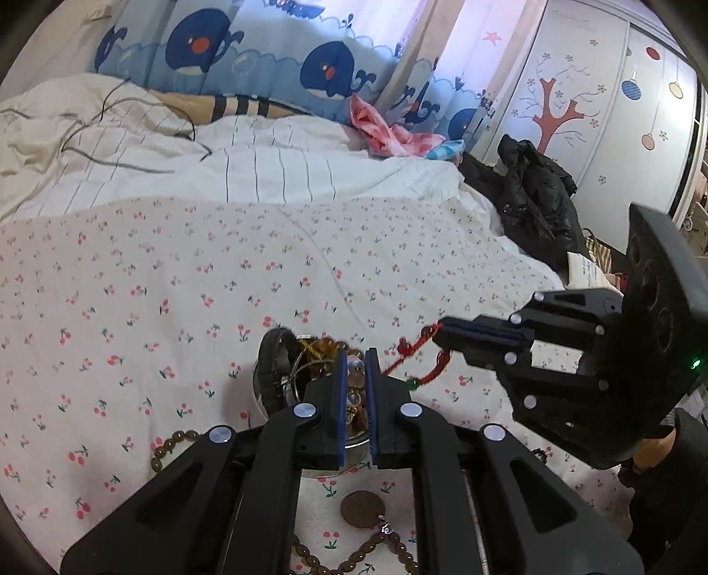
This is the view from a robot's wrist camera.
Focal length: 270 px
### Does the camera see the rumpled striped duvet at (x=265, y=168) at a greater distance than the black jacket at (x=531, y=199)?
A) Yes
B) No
B

